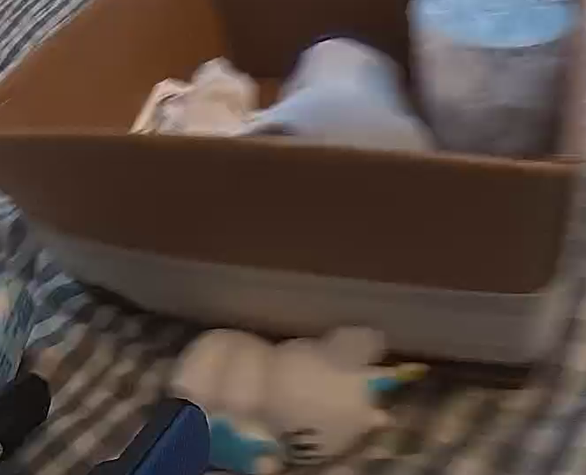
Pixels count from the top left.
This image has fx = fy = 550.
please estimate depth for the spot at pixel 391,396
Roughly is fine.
About 19 centimetres
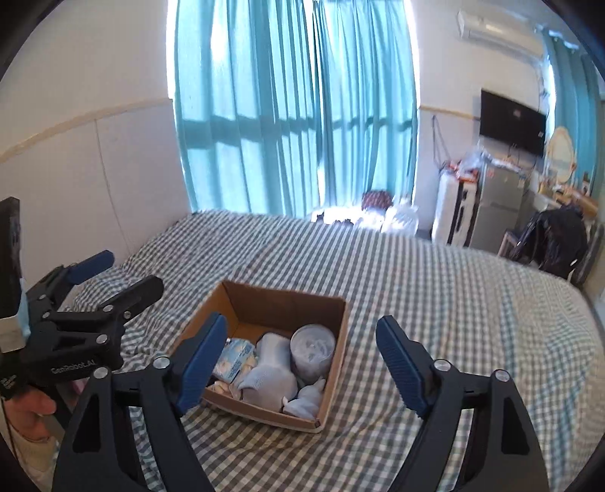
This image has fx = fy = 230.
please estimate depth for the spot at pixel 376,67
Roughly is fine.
About 156 centimetres
